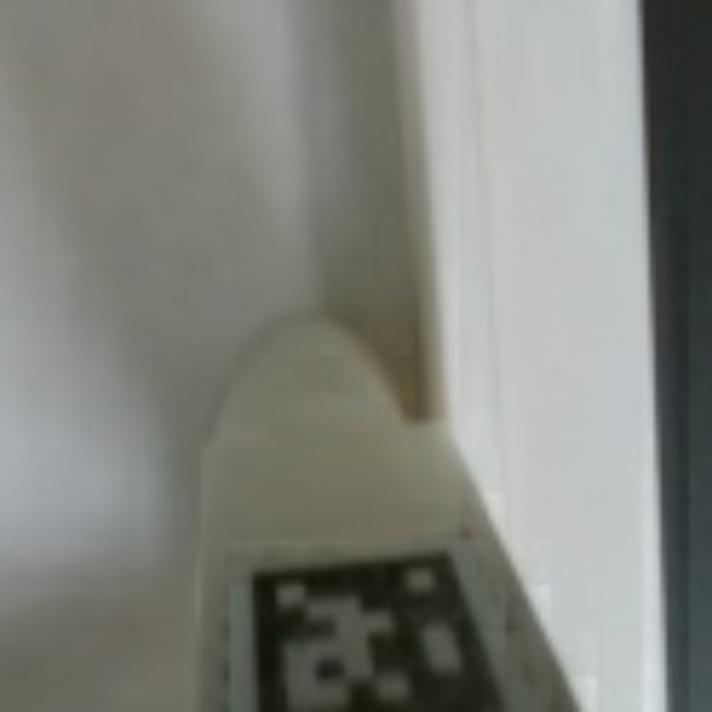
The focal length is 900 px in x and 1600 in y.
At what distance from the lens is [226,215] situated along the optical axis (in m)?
0.135

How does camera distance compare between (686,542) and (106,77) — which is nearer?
(106,77)

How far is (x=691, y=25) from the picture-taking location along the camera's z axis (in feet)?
0.465

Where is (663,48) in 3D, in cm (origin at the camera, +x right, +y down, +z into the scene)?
(4.7, -2.6, 14.2)

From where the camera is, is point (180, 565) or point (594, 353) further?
point (180, 565)

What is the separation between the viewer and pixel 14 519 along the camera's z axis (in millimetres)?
137

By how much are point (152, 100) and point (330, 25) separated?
2.7cm

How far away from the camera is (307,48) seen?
0.437 feet

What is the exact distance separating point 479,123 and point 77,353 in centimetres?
6.3

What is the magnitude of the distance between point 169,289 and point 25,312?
0.021m

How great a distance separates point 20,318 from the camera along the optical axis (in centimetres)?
13.4

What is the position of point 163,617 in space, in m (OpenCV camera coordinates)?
(-0.030, 0.023, 0.142)

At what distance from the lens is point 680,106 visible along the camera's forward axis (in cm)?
14.3

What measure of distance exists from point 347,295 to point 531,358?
0.108 ft

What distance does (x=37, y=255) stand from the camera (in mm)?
133

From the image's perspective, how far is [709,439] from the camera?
0.496 feet

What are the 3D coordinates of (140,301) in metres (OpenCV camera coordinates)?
(-0.032, -0.005, 0.135)

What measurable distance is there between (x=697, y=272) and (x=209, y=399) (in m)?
0.078

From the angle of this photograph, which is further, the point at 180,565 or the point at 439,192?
the point at 180,565

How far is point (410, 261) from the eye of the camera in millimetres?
139

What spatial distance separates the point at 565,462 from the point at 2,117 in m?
0.083
